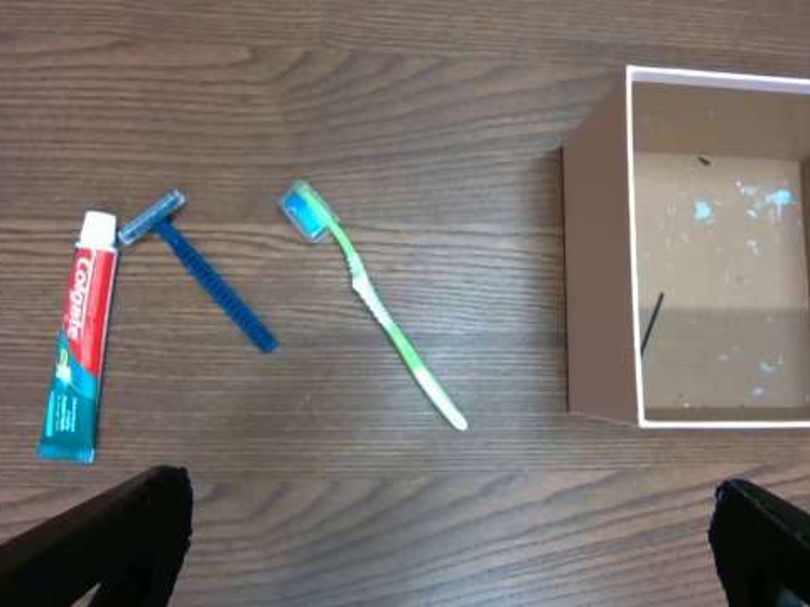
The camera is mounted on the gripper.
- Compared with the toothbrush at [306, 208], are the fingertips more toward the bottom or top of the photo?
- The fingertips are closer to the bottom edge than the toothbrush at [306, 208].
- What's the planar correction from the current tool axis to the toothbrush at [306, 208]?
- The in-plane displacement from the gripper axis to the toothbrush at [306, 208] amounts to 0.089 metres to the left and 0.024 metres down.
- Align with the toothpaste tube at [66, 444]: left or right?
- I'm going with left.
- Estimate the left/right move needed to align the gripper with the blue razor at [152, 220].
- Just about 0.178 metres to the left.
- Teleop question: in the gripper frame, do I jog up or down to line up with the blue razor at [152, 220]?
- To aim directly at the blue razor at [152, 220], the end effector must shift, in its own frame, down.
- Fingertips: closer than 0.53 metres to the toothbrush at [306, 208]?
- yes
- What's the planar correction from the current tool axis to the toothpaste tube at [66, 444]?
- It's 0.219 metres to the left and 0.137 metres down.
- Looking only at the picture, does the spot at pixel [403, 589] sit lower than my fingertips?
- Yes.
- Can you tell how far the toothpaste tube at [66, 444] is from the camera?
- Around 0.312 metres.
